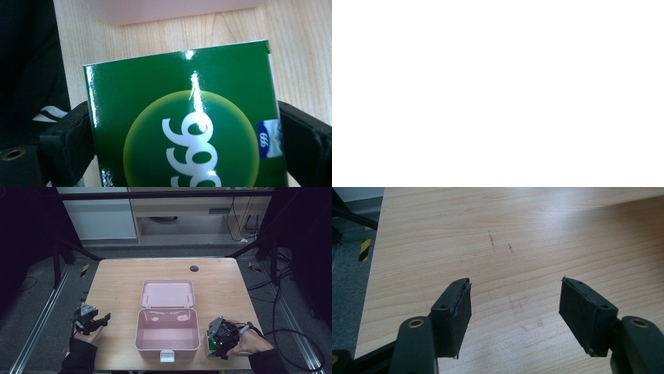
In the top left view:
Prompt: depth from camera for the spot at pixel (34, 97)
I need it in cm. Just the number.
Response: 22.1

Prompt: From this vantage point, how far off is the green box at pixel (184, 128)? I need it in cm. Just the number.
Response: 6.1

Prompt: Measure the green box at pixel (184, 128) to the spot at pixel (276, 63), straight line. I need it in cm. Just the number.
Response: 13.2

Prompt: Of the spot at pixel (247, 21) and the spot at pixel (48, 69), is the latter farther from the camera?
Response: Yes

Prompt: Seen from the camera, which is farther off, the spot at pixel (276, 63) or the spot at pixel (12, 127)?
Response: spot at pixel (12, 127)

Prompt: What is the Euclidean distance between the spot at pixel (304, 43) and the spot at pixel (82, 42)? I need it in cm. Just the number.
Response: 19.1

Prompt: Looking at this photo, what's the depth of the spot at pixel (82, 42)? I need it in cm. Just the number.
Response: 13.9

Prompt: What's the z-distance of the spot at pixel (304, 43) from the camera? I need it in cm. Just the number.
Response: 14.9

